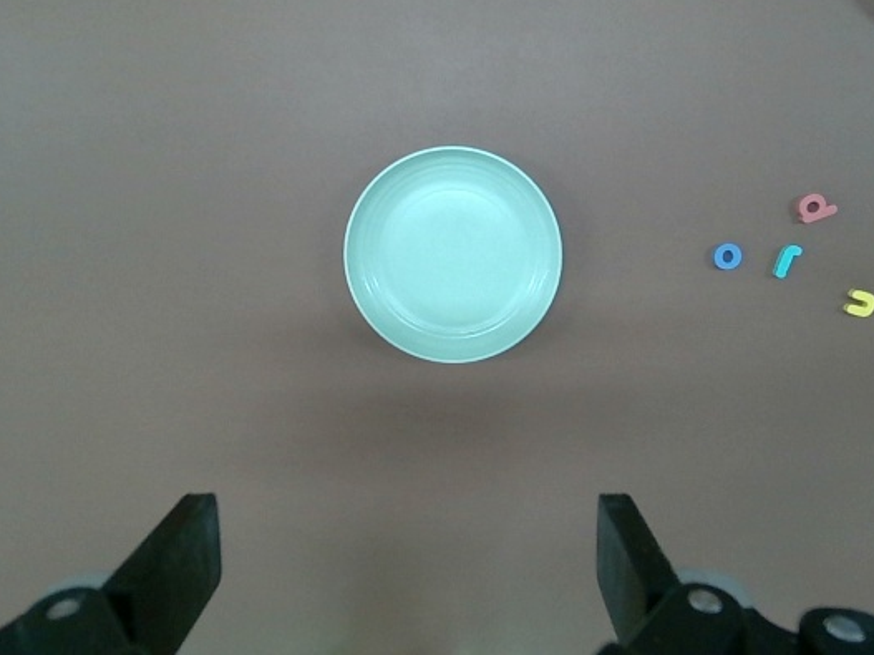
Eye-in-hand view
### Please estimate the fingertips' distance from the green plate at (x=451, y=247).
0.44 metres from the fingertips.

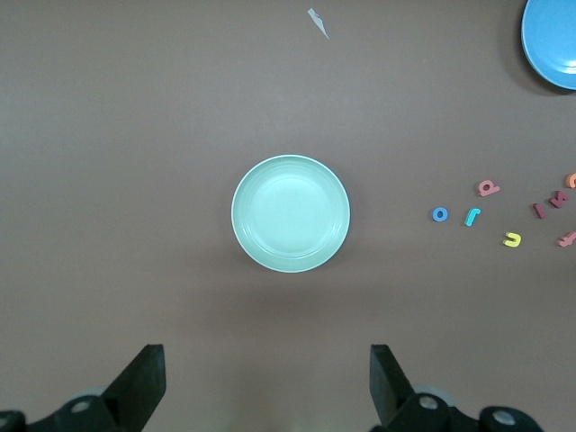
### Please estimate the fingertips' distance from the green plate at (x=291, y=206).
0.44 metres from the fingertips.

